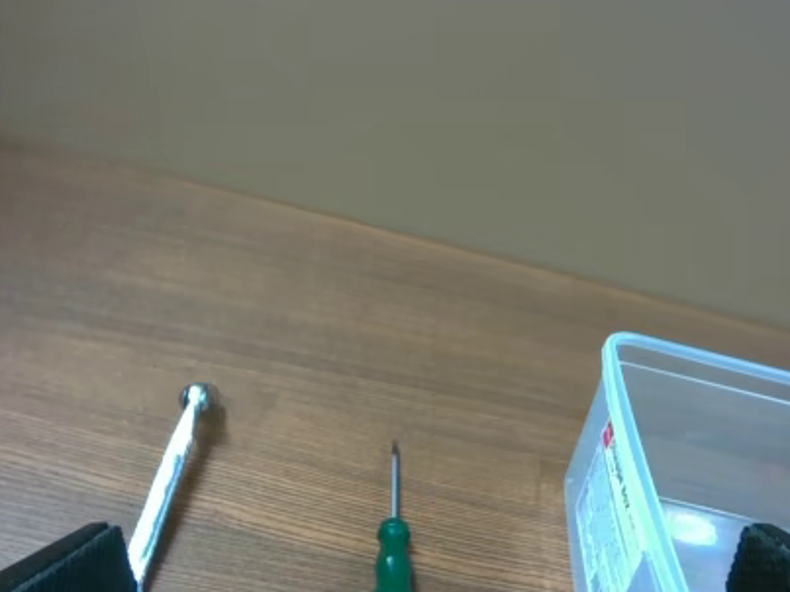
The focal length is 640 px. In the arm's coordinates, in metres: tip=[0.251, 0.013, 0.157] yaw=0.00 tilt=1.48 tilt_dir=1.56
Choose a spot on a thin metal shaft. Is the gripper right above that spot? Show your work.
Thin metal shaft: at (393, 442)
Spot straight below the gripper: below the image
Offset right in the image ≈ 0.013 m
Offset up in the image ≈ 0.216 m
Image right, in the arm's axes = (cos(yaw), sin(yaw)) = (cos(0.00), sin(0.00)) = (1.000, 0.000)
Image up, in the arm's axes = (-sin(yaw), cos(yaw)) = (0.000, 1.000)
Move = offset right · image right + offset up · image up = 0.013 · (1.000, 0.000) + 0.216 · (0.000, 1.000) = (0.013, 0.216) m
Target = tip + move = (0.251, 0.013) + (0.013, 0.216) = (0.264, 0.229) m
Length of the move = √(0.013² + 0.216²) = 0.216 m
Lined up (within 0.02 m)? 0.216 ≥ 0.02, so no
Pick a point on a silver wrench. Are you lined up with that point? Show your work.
Silver wrench: at (202, 398)
Spot straight below the gripper: below the image
Offset right in the image ≈ -0.092 m
Offset up in the image ≈ 0.203 m
Image right, in the arm's axes = (cos(yaw), sin(yaw)) = (cos(0.00), sin(0.00)) = (1.000, 0.000)
Image up, in the arm's axes = (-sin(yaw), cos(yaw)) = (0.000, 1.000)
Move = offset right · image right + offset up · image up = -0.092 · (1.000, 0.000) + 0.203 · (0.000, 1.000) = (-0.092, 0.203) m
Target = tip + move = (0.251, 0.013) + (-0.092, 0.203) = (0.159, 0.216) m
Length of the move = √((-0.092)² + 0.203²) = 0.223 m
Lined up (within 0.02 m)? 0.223 ≥ 0.02, so no
